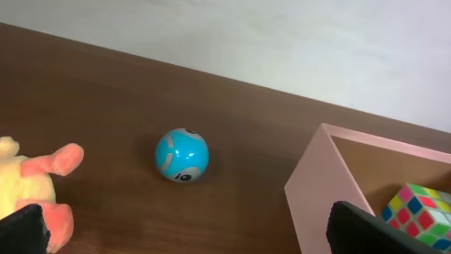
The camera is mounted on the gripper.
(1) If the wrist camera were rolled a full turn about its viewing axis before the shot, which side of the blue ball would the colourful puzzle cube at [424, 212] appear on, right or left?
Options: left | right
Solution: right
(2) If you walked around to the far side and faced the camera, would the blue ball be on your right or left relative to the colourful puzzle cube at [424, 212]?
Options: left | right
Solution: right
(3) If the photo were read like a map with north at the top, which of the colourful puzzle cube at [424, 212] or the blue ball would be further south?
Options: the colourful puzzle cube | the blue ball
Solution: the colourful puzzle cube
